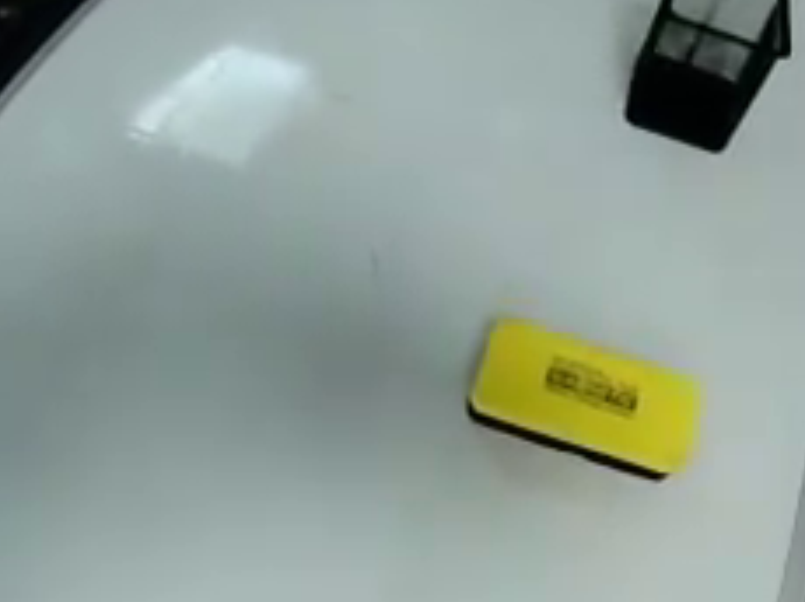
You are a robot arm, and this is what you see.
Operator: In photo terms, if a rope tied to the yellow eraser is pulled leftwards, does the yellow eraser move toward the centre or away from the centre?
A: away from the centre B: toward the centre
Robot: B: toward the centre
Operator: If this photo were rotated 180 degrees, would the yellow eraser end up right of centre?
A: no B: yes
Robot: A: no
